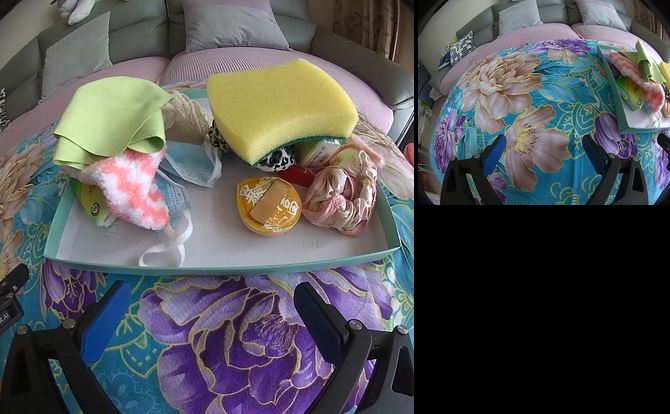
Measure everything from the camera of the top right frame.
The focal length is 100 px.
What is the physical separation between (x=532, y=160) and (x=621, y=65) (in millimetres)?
193

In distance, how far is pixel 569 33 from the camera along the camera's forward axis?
373 millimetres

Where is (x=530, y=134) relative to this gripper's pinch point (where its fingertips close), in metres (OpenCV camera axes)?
(-0.020, 0.004, 0.010)

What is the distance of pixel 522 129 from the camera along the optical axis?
0.487ft

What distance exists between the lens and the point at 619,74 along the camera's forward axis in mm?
135

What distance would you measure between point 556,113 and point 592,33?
0.51m

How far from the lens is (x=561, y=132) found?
5.24 inches

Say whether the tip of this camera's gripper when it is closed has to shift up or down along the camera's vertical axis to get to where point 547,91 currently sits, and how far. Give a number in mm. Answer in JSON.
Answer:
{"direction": "up", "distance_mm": 66}

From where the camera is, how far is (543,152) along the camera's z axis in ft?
0.40

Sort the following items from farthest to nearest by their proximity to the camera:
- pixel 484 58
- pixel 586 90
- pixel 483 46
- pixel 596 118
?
pixel 483 46
pixel 484 58
pixel 586 90
pixel 596 118

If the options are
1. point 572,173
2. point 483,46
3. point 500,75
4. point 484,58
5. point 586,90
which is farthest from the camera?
point 483,46

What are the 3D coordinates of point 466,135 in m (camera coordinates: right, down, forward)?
(-0.173, 0.060, 0.159)

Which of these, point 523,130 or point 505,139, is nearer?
point 505,139

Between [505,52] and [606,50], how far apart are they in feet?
1.19

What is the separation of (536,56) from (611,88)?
0.696 ft

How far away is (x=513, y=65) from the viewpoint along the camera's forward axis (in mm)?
249

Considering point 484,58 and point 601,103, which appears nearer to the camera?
point 601,103

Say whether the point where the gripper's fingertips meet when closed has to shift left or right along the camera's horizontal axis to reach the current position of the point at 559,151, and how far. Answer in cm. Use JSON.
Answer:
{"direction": "right", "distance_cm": 2.1}

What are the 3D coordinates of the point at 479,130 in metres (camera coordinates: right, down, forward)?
(-0.130, 0.044, 0.161)

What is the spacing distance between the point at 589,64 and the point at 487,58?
41.8 cm

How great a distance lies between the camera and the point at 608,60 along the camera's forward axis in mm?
155

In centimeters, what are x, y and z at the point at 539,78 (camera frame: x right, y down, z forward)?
(-0.9, -6.2, 19.5)

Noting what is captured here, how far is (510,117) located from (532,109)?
41 mm

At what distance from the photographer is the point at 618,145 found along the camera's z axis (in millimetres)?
103

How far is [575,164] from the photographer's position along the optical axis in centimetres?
10.6

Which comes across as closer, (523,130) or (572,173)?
(572,173)

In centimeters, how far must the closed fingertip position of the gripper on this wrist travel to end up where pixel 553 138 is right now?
1.6
